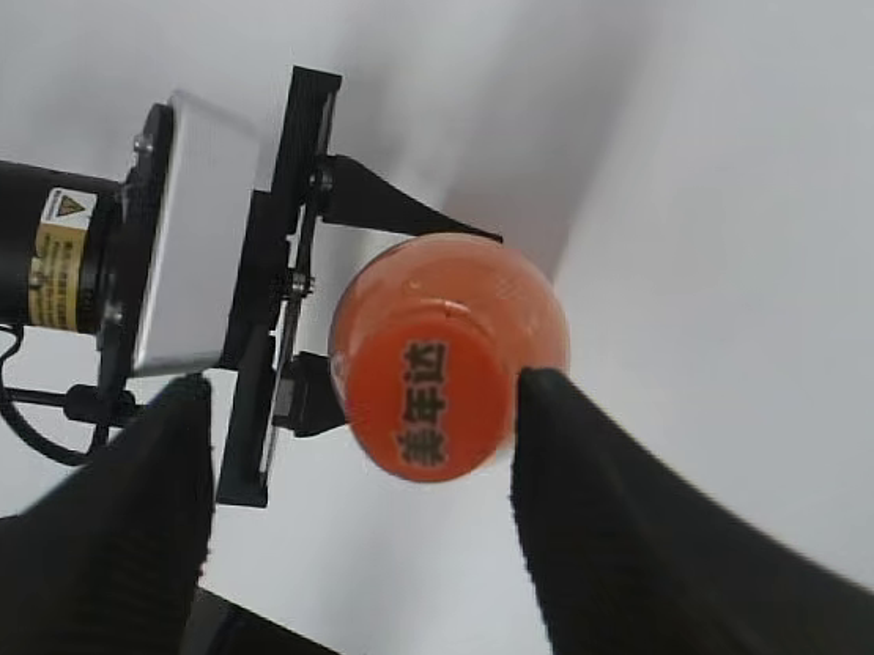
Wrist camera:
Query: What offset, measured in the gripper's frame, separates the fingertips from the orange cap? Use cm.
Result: Right 1.1 centimetres, up 0.1 centimetres, forward 1.3 centimetres
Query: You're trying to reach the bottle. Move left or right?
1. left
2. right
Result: 2. right
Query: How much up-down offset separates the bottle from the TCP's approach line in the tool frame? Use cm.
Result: Up 0.9 centimetres
